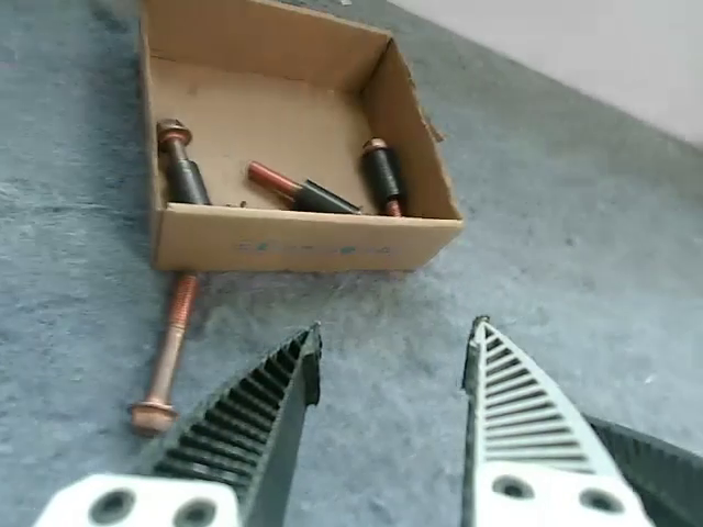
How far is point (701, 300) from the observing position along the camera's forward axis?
41.3cm

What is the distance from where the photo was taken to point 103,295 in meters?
0.22

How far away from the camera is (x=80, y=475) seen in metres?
0.19

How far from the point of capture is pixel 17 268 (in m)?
0.21

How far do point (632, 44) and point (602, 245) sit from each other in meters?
0.23

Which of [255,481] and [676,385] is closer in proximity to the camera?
[255,481]

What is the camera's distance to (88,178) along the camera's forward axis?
24.9 cm

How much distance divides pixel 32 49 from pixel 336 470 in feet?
0.90

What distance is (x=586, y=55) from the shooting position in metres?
0.49

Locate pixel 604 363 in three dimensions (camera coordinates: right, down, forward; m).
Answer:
(0.168, 0.067, 0.330)

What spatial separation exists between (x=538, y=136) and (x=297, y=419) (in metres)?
0.40

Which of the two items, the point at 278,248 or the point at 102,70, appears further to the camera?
the point at 102,70

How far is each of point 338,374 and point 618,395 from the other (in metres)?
0.19

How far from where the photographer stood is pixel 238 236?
22.1 centimetres

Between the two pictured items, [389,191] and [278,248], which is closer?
[278,248]

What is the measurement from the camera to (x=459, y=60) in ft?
1.47

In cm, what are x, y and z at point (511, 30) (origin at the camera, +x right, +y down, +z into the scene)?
(15.2, -22.2, 47.5)

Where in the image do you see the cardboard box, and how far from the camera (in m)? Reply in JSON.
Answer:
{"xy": [298, 247], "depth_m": 0.241}

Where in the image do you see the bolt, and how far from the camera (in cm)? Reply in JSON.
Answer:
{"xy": [170, 351], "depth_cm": 21.6}
